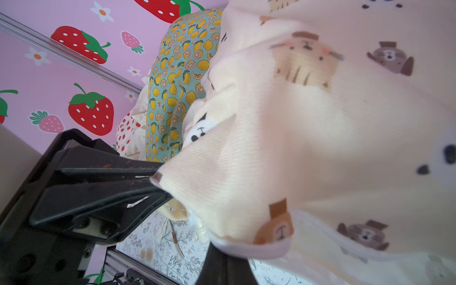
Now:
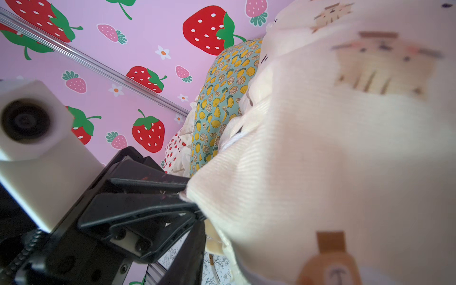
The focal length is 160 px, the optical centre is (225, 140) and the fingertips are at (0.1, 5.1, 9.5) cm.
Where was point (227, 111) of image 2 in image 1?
[184, 88]
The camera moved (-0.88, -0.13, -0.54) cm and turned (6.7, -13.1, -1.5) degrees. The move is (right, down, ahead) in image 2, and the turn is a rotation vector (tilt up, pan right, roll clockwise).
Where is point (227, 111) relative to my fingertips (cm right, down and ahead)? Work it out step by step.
In image 1: (184, 88)
Lens distortion: small
Without the rotation = (184, 88) rotated by (-6.7, 13.1, 1.5) degrees = (223, 109)
Parallax in x = 223 - 227 = -4 px, too small to triangulate
Estimated depth ≈ 33.5 cm
Right of the camera ≈ 0.5 cm
Down from the camera ≈ -5.7 cm
From the fingertips = (right, down, depth) - fingertips = (0.5, -5.7, 33.5) - (0.1, 5.1, 9.5) = (0.4, -10.8, 24.0) cm
Would closing now pinch that exact spot? no
